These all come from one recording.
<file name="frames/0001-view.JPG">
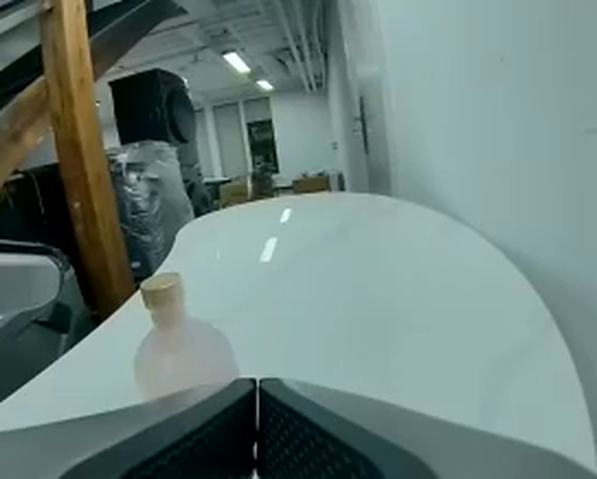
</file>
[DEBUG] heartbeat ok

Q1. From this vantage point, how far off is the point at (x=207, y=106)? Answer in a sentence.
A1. Measured from the camera, the point at (x=207, y=106) is 369 centimetres away.

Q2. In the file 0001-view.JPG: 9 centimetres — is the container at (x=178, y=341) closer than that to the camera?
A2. no

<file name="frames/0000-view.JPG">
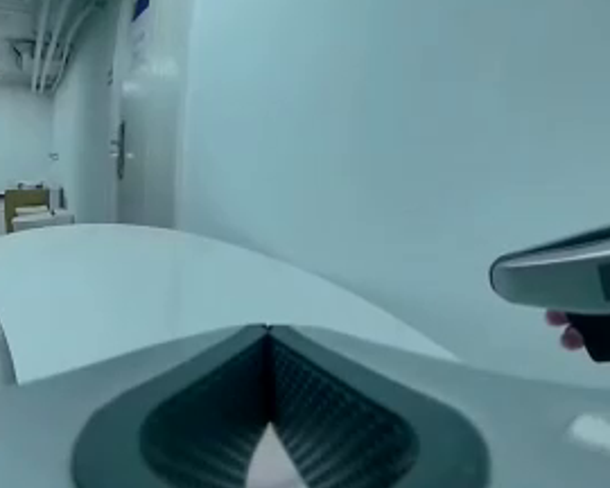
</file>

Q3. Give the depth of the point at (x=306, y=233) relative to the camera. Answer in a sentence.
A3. The point at (x=306, y=233) has a depth from the camera of 71 centimetres.

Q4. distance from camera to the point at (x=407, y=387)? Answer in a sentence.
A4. Measured from the camera, the point at (x=407, y=387) is 8 centimetres away.

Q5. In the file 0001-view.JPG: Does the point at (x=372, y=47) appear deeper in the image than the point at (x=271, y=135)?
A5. no

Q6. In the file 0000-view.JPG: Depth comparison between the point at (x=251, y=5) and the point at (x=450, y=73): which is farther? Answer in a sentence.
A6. Measured from the camera, the farther of the point at (x=251, y=5) and the point at (x=450, y=73) is the point at (x=251, y=5).

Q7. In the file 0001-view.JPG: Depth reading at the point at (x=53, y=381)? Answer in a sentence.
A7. Measured from the camera, the point at (x=53, y=381) is 27 centimetres away.

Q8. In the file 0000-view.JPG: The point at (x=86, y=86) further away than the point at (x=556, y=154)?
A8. yes

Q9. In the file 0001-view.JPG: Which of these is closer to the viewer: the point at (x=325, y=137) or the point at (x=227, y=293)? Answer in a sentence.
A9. Of the point at (x=227, y=293) and the point at (x=325, y=137), the one nearer the lens is the point at (x=227, y=293).

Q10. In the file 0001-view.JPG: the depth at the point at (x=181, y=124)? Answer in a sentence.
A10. The range from the camera to the point at (x=181, y=124) is 248 centimetres.

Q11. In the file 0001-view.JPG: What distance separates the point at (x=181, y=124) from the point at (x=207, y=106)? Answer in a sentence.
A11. From the point at (x=181, y=124) to the point at (x=207, y=106) it is 138 centimetres.

